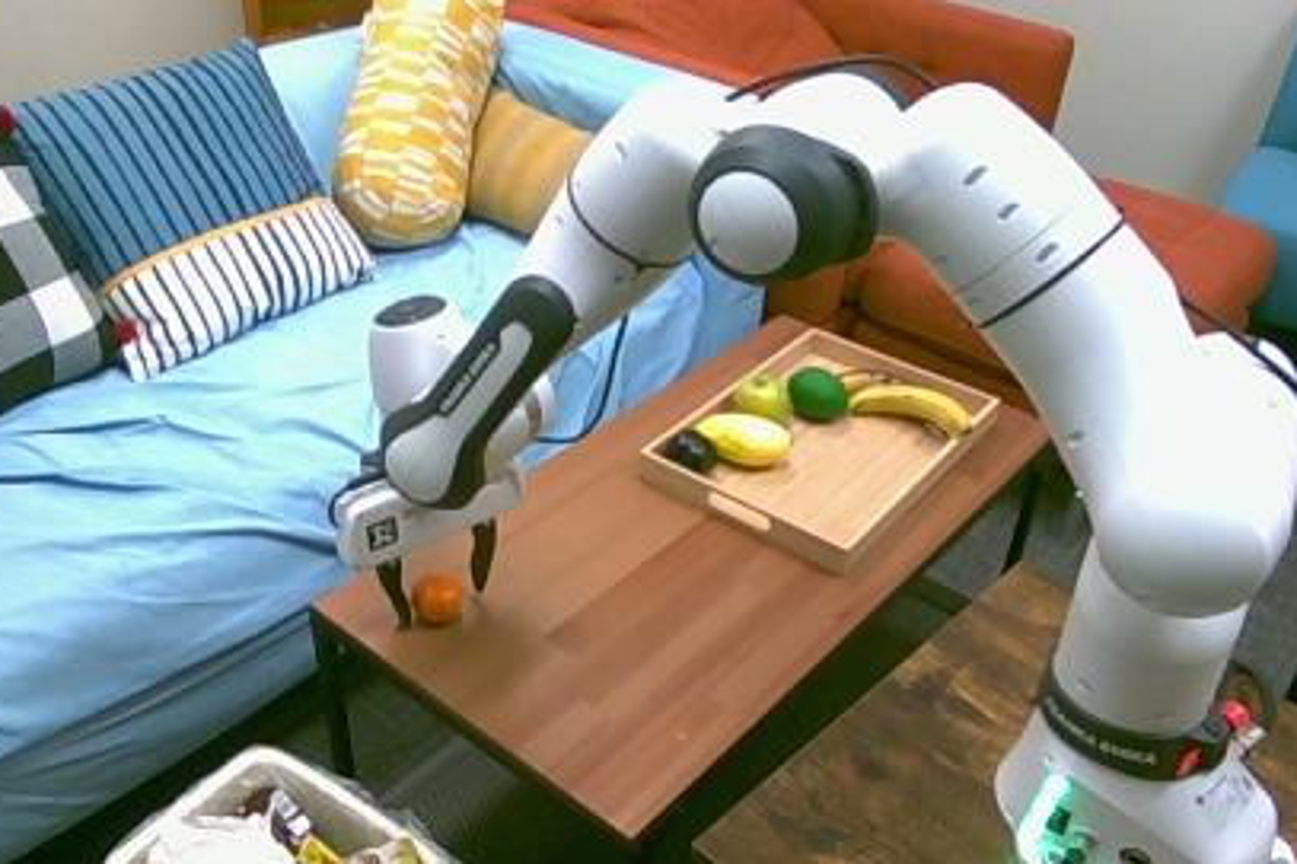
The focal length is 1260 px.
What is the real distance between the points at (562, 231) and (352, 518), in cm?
38.7
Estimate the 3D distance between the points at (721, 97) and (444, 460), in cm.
36.3
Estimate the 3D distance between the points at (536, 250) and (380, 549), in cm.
39.4
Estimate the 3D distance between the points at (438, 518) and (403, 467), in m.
0.199
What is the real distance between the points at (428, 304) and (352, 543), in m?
0.244
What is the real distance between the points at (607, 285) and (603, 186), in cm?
7.5
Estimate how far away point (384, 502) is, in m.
1.207
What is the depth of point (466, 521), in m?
1.275
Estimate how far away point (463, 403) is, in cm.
101.5
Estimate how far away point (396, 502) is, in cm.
121.4
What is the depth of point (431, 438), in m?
1.039
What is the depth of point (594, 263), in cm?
94.7
